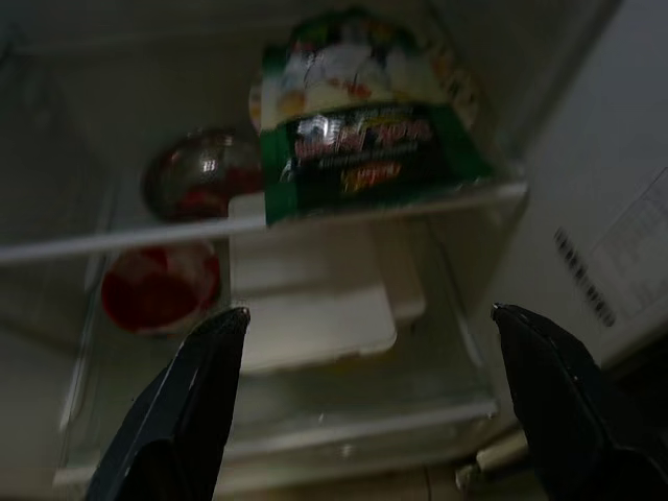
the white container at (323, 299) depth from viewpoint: 37.8 cm
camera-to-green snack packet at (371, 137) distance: 26.9 cm
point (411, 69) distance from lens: 31.0 cm
